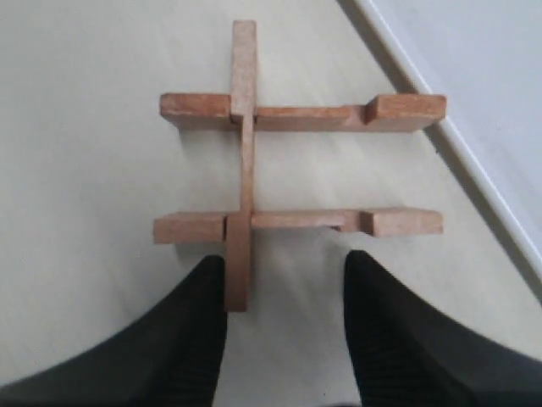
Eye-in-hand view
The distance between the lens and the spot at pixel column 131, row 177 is 5 inches.
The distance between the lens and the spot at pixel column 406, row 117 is 4 inches.
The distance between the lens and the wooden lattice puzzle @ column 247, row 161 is 4 inches.
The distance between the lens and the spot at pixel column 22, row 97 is 5 inches.
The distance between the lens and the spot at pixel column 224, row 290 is 4 inches.
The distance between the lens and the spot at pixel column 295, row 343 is 5 inches.
